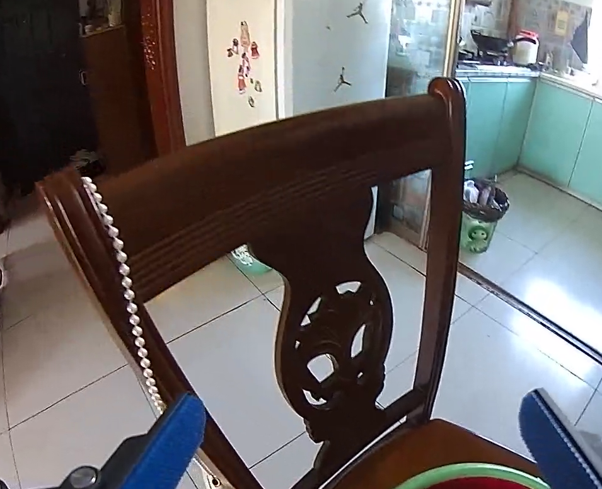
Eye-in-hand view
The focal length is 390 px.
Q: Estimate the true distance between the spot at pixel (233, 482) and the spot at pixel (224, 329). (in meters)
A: 1.087 m
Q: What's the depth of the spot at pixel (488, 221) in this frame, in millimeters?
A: 1561 mm
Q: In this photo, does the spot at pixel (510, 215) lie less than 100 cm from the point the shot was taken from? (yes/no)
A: no
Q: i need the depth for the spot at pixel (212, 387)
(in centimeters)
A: 117.6 cm
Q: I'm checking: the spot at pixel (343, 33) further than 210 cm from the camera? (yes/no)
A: no
